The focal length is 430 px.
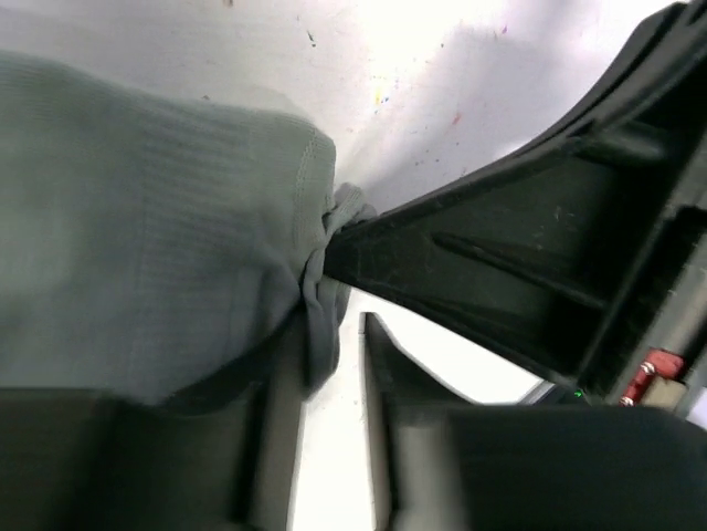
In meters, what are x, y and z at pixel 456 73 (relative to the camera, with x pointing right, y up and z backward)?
(0.040, 0.075, -0.166)

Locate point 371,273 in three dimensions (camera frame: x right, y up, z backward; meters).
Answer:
(0.006, -0.002, -0.130)

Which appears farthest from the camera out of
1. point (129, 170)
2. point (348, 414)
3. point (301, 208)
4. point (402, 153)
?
point (348, 414)

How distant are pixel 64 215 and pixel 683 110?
14.0 centimetres

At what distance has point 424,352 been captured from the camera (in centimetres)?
23.3

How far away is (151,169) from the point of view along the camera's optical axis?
0.099 metres

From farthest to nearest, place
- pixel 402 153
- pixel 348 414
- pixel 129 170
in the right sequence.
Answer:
1. pixel 348 414
2. pixel 402 153
3. pixel 129 170

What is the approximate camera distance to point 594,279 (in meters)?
0.112

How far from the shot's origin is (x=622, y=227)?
0.352 ft

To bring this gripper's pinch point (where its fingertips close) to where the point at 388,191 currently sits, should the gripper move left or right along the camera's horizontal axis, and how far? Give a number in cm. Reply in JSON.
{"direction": "right", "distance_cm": 2.0}

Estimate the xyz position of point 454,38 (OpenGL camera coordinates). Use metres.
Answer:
(0.038, 0.084, -0.157)

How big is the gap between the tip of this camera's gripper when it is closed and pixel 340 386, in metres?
0.053

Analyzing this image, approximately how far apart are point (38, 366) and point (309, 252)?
74mm

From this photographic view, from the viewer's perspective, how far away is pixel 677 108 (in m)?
0.099

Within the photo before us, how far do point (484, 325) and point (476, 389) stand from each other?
20.3 centimetres

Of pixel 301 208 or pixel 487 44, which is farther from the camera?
pixel 487 44

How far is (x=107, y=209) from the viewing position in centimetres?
9.5

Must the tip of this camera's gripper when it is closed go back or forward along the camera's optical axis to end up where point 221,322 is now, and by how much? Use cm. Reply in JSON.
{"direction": "back", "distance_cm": 2.4}

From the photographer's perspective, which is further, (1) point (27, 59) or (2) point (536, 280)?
(2) point (536, 280)

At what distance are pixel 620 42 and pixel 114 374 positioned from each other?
309 millimetres

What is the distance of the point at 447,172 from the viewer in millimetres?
185

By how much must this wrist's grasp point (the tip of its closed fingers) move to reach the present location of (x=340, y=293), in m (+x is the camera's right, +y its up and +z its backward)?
(0.002, 0.009, -0.006)

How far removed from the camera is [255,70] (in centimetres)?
11.1

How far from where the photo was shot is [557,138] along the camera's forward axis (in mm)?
112

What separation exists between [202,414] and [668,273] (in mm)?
100

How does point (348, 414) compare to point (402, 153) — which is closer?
point (402, 153)
